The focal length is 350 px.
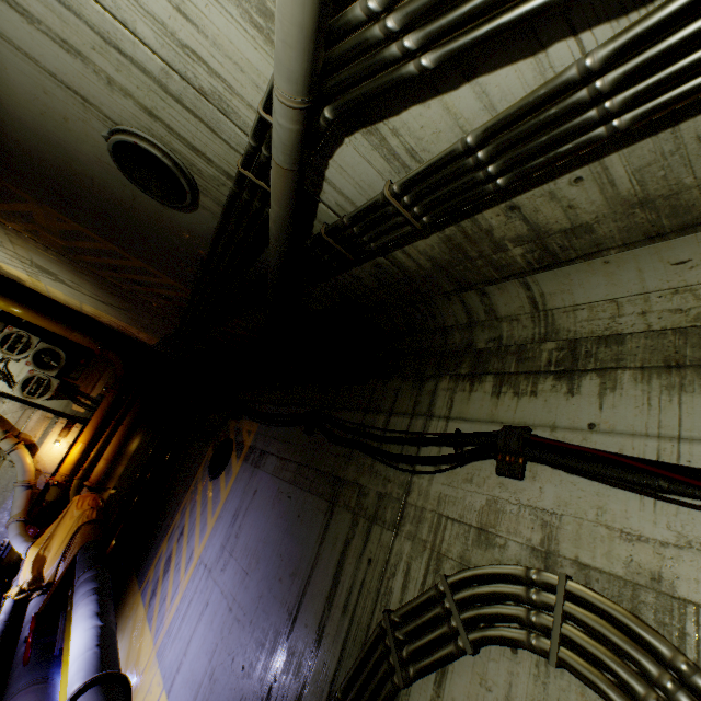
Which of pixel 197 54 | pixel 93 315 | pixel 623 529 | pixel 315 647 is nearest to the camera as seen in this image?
pixel 623 529

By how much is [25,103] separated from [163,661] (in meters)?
6.91

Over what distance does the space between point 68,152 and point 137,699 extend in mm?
7178

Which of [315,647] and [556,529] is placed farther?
[315,647]

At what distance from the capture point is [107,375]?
11844mm

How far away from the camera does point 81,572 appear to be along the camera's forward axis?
605 cm

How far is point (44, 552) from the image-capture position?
8680 mm

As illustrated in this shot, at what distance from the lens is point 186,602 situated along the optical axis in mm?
5312

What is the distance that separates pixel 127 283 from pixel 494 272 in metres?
6.81

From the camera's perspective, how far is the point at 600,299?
2.67 meters

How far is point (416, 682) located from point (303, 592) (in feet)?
5.06

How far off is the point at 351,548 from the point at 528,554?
68.5 inches

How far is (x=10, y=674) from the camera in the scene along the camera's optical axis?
5953 millimetres

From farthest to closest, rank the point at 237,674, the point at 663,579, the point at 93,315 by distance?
the point at 93,315 > the point at 237,674 > the point at 663,579

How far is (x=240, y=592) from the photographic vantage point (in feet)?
14.6

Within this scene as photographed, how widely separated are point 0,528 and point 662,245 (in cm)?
1500

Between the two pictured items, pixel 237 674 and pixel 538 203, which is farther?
pixel 237 674

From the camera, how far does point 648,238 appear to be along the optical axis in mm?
2246

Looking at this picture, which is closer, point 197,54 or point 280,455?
point 197,54

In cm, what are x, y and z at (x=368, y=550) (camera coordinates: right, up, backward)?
(17, -187, -328)

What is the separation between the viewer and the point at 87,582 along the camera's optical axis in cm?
566

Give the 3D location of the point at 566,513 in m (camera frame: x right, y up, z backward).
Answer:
(1.39, -1.05, -2.26)

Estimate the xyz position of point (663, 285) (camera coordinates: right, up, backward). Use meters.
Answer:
(2.12, 0.44, -2.37)
